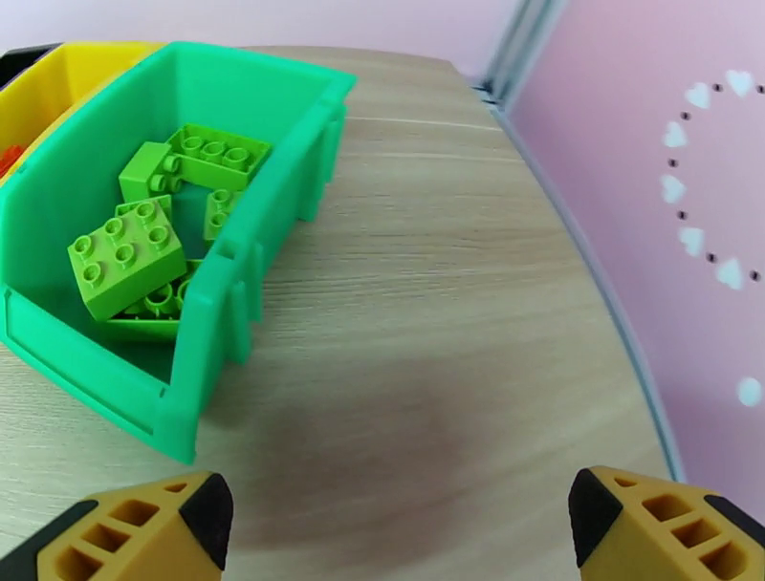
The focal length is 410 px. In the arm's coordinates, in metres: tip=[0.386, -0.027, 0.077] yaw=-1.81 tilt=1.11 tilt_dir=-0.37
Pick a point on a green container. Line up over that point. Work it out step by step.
Green container: pixel (152, 388)
Going straight down, the gripper lands at: (357, 517)
Offset right in the picture ≈ -0.077 m
Offset up in the picture ≈ 0.030 m
Picture right, in the arm's axes = (cos(yaw), sin(yaw)) = (cos(-1.81), sin(-1.81)) = (-0.237, -0.972)
Picture up, in the arm's axes = (-sin(yaw), cos(yaw)) = (0.972, -0.237)
Move = offset right × picture right + offset up × picture up = -0.077 × (-0.237, -0.972) + 0.030 × (0.972, -0.237) = (0.047, 0.068) m
Goal = tip + move = (0.386, -0.027) + (0.047, 0.068) = (0.433, 0.041) m
Distance to move = √(0.047² + 0.068²) = 0.083 m
Already lined up (within 0.02 m)? 0.083 ≥ 0.02, so no
